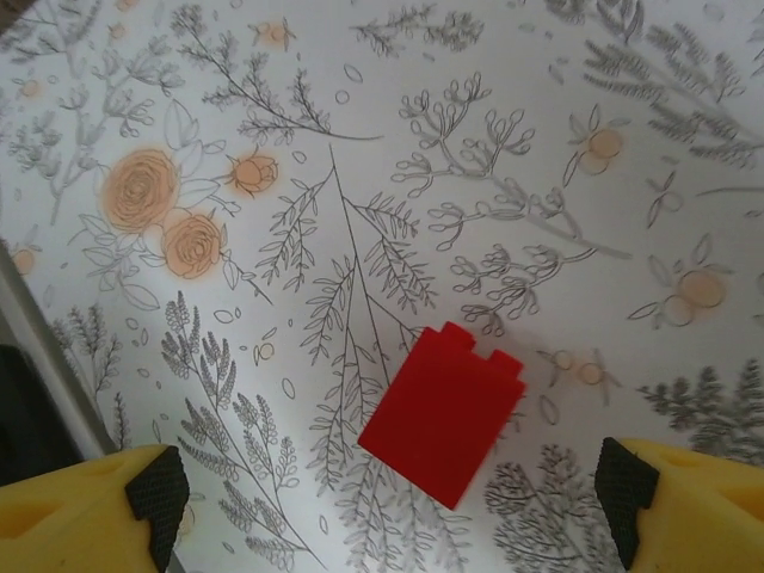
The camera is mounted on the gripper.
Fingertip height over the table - 65 millimetres
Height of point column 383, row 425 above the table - 32 millimetres
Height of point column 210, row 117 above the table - 0 millimetres
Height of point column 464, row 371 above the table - 32 millimetres
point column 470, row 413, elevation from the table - 32 millimetres
